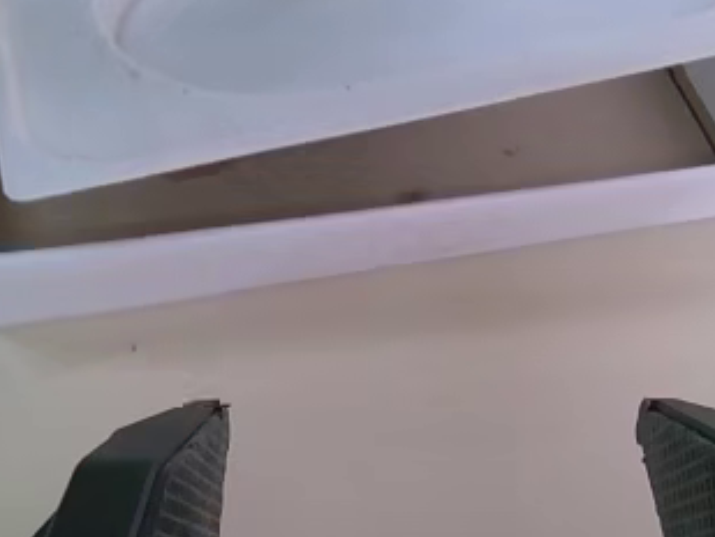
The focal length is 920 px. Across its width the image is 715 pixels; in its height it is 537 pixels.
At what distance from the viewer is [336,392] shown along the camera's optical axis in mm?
181

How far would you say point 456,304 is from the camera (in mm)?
199

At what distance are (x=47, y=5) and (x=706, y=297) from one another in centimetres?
16.1

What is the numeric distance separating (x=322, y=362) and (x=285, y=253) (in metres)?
0.023

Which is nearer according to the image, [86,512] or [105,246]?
[86,512]

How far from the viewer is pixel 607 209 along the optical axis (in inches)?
8.37

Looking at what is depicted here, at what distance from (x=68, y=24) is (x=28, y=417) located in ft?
0.257

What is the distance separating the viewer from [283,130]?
0.166 metres

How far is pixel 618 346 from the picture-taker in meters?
0.203

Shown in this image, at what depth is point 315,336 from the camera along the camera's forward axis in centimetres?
18.7

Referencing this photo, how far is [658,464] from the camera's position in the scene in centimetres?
9.5

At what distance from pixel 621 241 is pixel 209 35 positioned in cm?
10.6

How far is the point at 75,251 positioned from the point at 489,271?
3.50 inches

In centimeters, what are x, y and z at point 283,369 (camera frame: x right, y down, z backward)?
(-1.5, 2.0, -18.2)

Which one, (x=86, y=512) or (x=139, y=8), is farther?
(x=139, y=8)

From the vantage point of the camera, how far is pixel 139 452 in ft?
0.254

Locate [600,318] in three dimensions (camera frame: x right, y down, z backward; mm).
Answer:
(55, 11, -206)

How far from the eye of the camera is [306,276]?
7.65 inches

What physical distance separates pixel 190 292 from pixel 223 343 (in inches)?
0.51

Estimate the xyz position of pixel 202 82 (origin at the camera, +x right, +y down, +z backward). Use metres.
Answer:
(-0.031, -0.036, -0.185)
